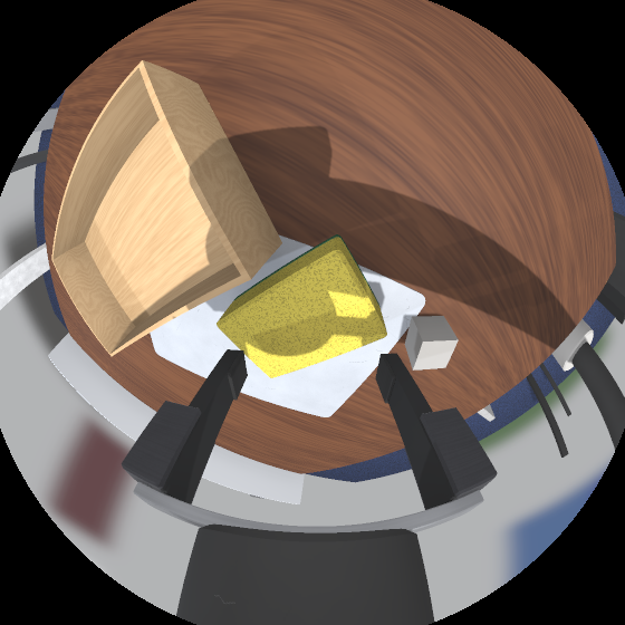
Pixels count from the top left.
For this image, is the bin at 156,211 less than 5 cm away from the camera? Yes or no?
no

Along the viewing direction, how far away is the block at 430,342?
approximately 12.6 cm

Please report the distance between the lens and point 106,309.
approximately 16.2 cm

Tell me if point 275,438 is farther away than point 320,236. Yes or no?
yes

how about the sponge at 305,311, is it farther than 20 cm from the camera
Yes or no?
no

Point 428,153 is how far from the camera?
approximately 8.6 cm

